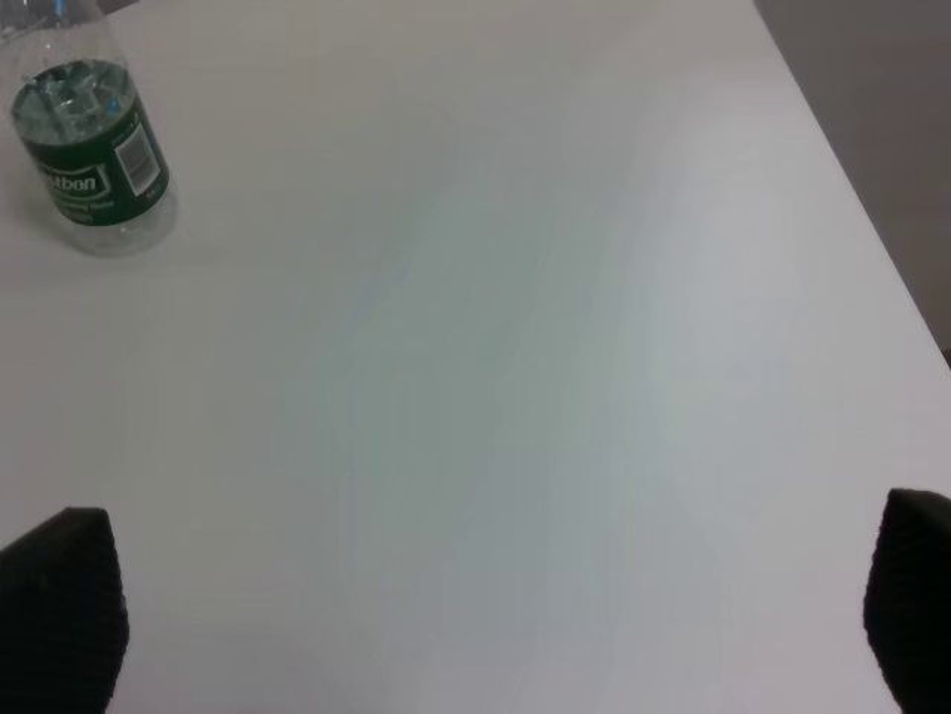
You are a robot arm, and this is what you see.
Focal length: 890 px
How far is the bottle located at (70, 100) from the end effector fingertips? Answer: approx. 14.2 inches
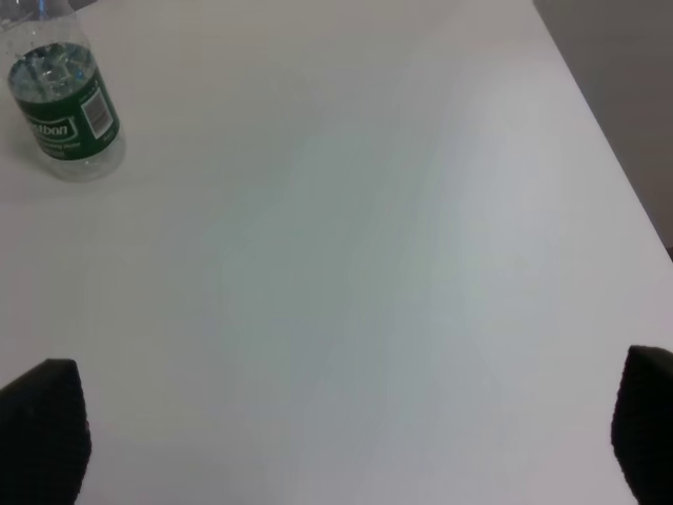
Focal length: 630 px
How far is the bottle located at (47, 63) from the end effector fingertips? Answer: approx. 14.2 inches
